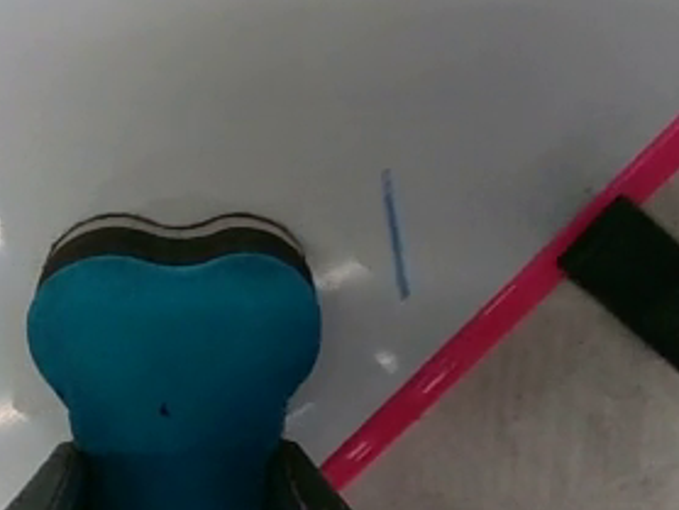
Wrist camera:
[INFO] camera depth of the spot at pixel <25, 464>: 6.2 in
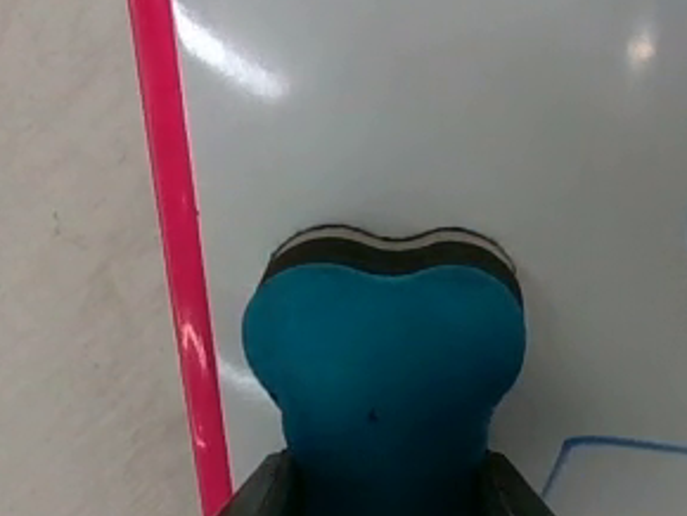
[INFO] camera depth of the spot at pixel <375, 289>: 5.3 in
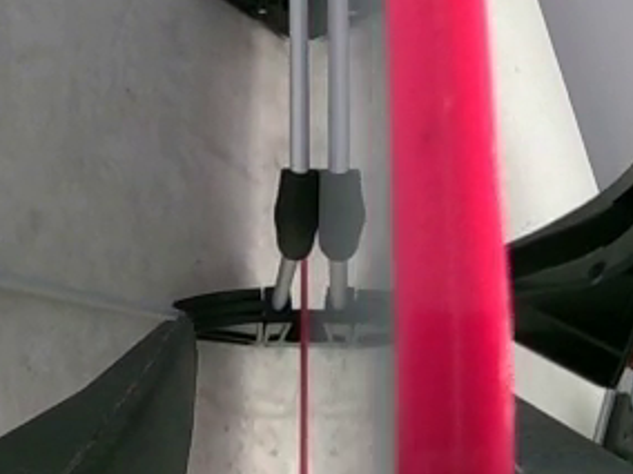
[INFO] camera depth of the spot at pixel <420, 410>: 1.9 in
